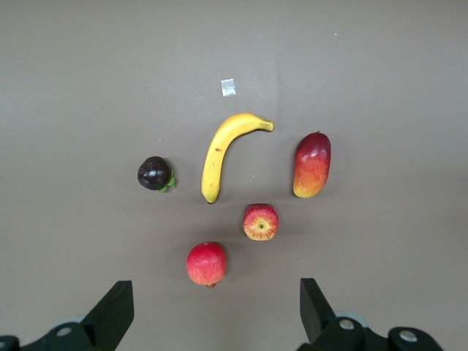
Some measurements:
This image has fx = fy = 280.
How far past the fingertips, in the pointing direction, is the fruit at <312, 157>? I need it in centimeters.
That'd be 33.2 cm.
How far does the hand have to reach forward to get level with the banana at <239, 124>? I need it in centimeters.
About 35.1 cm along the axis.
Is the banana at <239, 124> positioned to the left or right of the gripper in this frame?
The answer is right.
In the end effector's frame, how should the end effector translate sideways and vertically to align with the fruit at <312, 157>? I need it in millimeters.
Go 141 mm to the right and 70 mm up.
